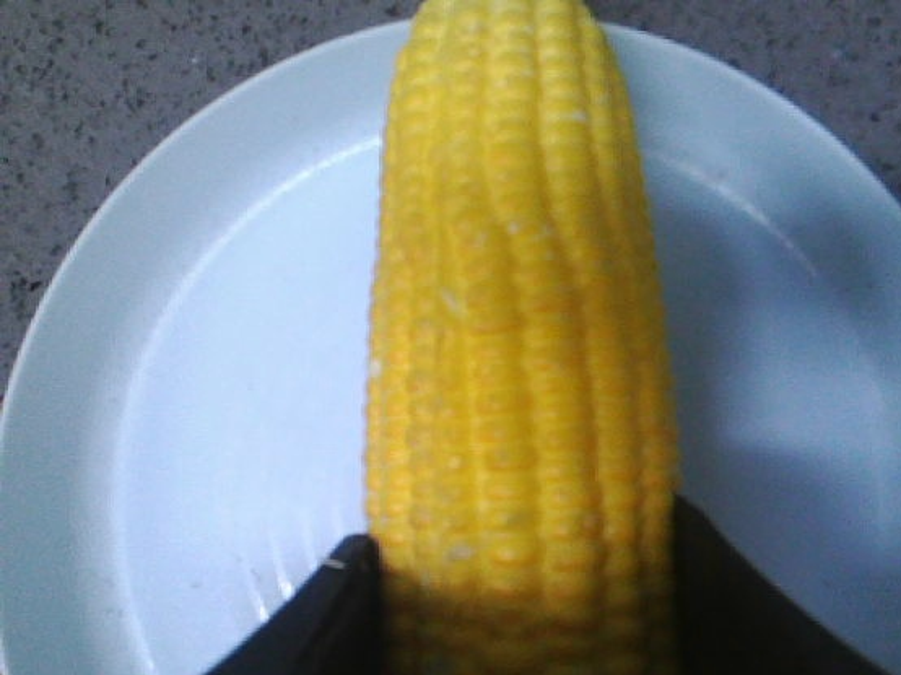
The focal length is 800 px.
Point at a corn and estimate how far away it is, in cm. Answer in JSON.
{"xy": [522, 451], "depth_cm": 10.4}
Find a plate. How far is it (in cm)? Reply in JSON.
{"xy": [182, 451], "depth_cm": 17.0}
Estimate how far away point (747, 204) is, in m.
0.15
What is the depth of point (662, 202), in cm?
15.6
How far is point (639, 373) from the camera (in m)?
0.11
